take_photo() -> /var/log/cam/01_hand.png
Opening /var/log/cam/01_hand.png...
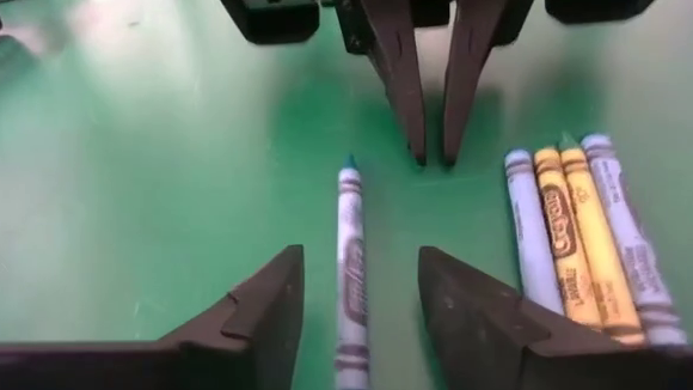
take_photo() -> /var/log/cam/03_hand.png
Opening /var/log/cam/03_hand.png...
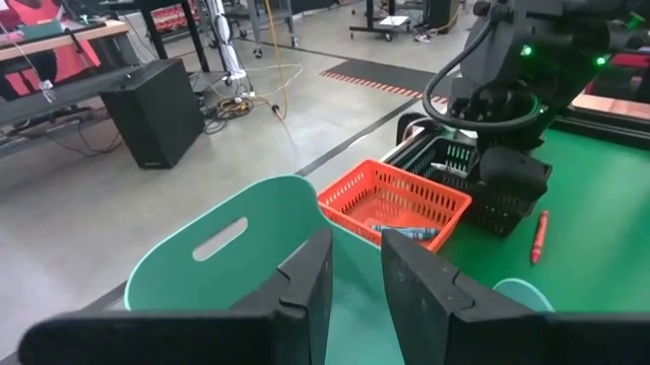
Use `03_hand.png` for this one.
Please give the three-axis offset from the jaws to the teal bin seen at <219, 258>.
0.114m to the left; 0.118m down; 0.176m forward.

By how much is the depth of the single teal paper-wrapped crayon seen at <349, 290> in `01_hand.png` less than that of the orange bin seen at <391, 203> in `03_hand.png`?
0.345m.

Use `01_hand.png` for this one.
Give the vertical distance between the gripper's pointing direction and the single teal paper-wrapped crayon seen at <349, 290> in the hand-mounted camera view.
0.009m down.

